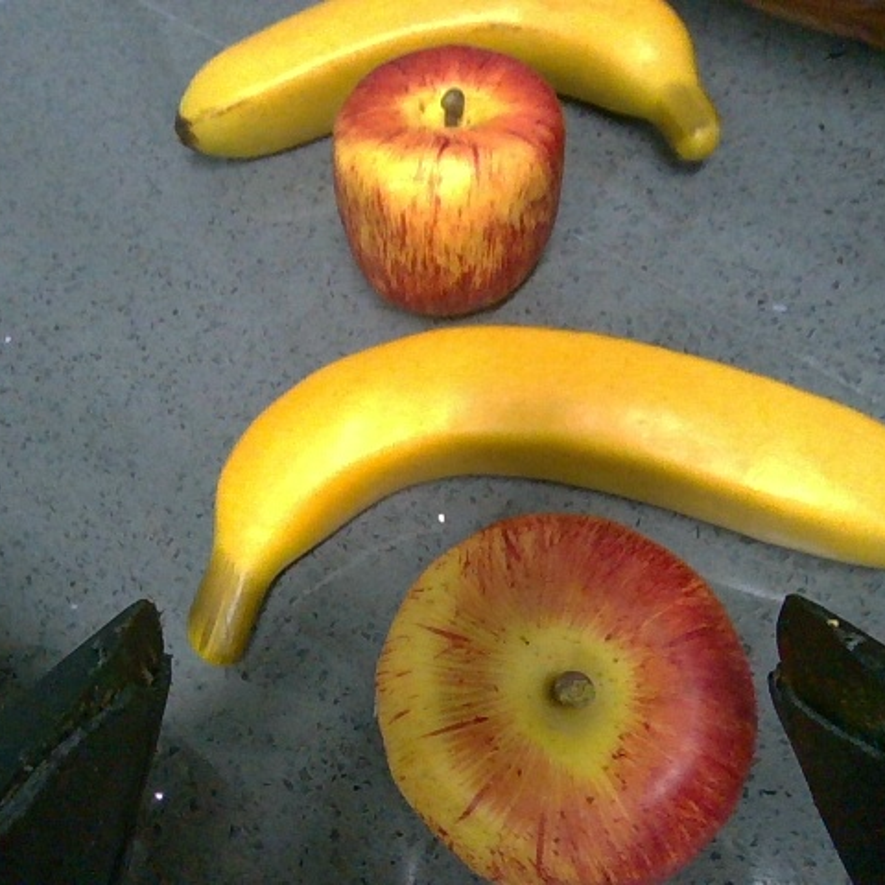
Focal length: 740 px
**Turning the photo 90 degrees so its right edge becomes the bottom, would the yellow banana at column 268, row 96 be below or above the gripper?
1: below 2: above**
2: above

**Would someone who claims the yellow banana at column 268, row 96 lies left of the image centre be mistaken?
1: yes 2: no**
2: no

